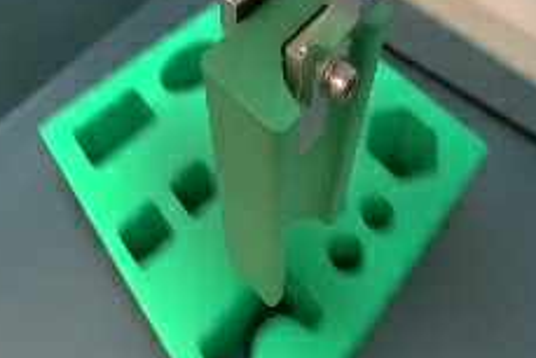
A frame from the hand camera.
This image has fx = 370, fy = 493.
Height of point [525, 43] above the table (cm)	20
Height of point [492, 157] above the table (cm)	0
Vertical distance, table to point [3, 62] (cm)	3
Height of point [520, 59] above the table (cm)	20
